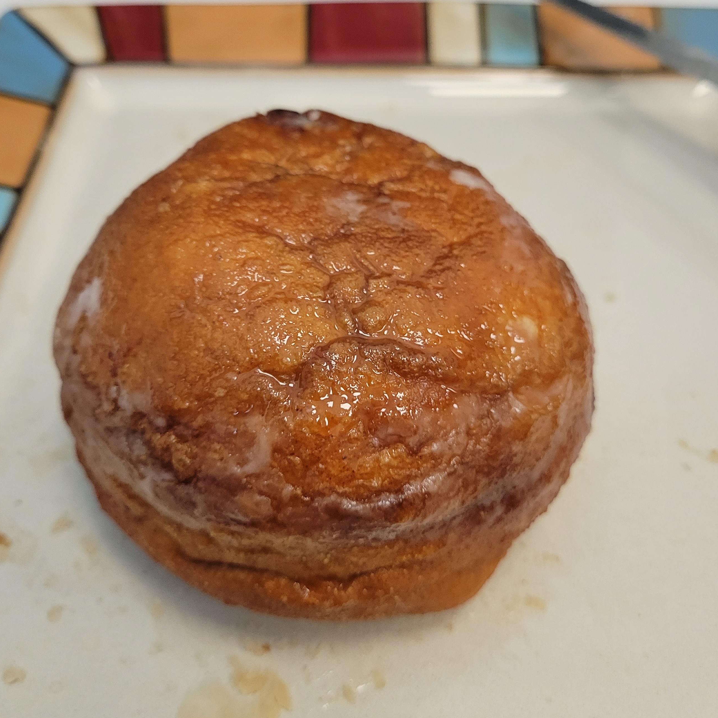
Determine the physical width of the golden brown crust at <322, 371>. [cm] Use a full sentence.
The real-world width of the golden brown crust at <322, 371> is close to 9.2 centimetres.

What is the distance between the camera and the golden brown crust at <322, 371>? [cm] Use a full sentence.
Along the camera's viewing axis, the golden brown crust at <322, 371> is 18.1 centimetres out.

